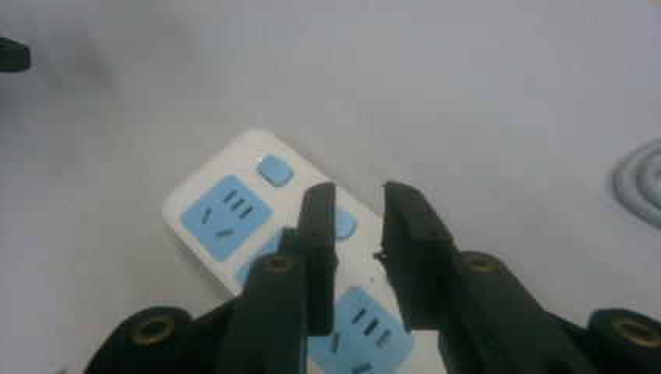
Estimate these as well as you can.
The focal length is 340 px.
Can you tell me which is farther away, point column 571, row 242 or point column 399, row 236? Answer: Point column 571, row 242.
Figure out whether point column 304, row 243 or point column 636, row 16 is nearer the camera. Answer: Point column 304, row 243.
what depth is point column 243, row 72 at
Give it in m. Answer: ~0.246m.
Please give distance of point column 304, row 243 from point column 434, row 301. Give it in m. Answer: ~0.032m.
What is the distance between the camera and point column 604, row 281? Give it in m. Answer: ~0.172m.
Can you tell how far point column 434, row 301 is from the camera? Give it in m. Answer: ~0.077m.
